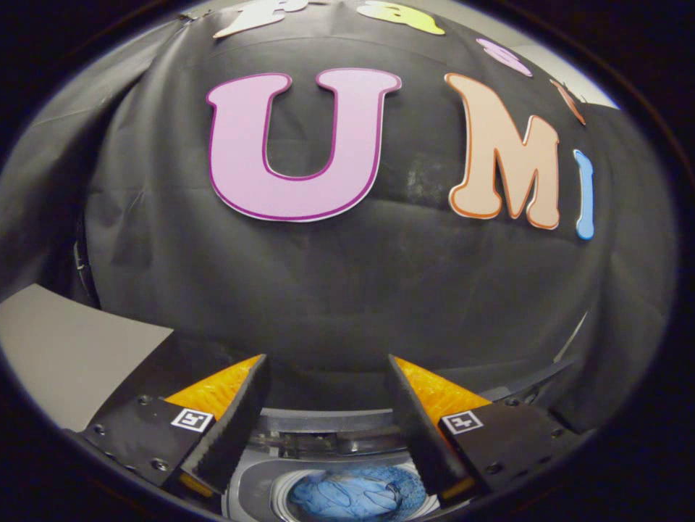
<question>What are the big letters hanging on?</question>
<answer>A wall of black cloth</answer>
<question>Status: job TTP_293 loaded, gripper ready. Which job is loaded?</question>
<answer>The loaded job is TTP_293.</answer>
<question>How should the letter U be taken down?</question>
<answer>Grip its edge gently and avoid bending it</answer>
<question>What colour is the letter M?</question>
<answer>The letter M is peach with a darker orange edge.</answer>
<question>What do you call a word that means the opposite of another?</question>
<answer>An antonym</answer>
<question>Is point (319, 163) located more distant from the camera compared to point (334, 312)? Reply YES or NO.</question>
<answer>NO</answer>
